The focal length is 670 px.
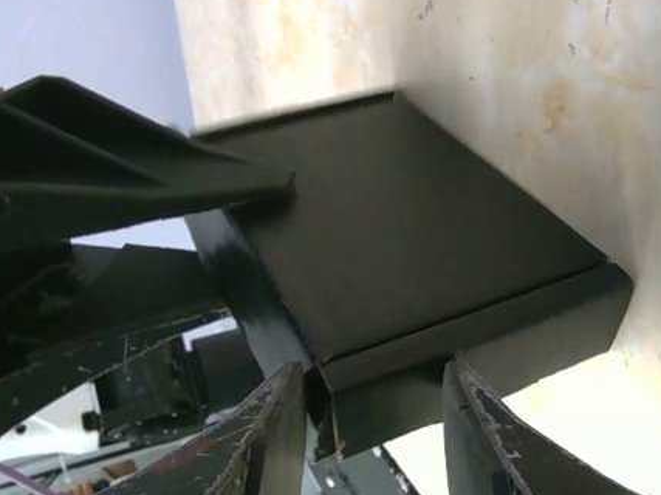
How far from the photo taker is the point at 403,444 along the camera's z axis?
338 mm

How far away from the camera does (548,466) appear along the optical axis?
84mm

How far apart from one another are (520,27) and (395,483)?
260 mm

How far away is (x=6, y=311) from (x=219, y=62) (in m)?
0.386

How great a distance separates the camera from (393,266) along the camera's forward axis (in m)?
0.170

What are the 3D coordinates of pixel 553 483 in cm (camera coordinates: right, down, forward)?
(2.7, 2.9, 7.8)

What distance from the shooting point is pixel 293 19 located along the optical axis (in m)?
0.359

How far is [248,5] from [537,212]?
308 millimetres

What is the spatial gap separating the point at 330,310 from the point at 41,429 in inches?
14.69

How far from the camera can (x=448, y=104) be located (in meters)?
0.225

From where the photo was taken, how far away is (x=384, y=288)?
16.3cm

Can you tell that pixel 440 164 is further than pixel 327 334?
Yes

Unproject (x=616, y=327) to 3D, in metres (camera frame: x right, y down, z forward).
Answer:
(0.074, 0.020, 0.165)

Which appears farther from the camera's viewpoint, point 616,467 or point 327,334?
point 616,467

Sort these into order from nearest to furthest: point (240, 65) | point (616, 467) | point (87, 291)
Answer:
point (616, 467) → point (87, 291) → point (240, 65)

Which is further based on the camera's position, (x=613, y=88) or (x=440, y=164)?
(x=440, y=164)

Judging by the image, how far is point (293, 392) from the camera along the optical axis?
123 millimetres

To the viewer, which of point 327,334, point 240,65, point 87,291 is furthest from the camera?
point 240,65

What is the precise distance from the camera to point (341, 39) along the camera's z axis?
30.1 cm

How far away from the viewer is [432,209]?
0.190 metres

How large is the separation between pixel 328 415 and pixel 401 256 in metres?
0.049

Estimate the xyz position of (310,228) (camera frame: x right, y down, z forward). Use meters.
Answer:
(-0.005, -0.005, 0.185)
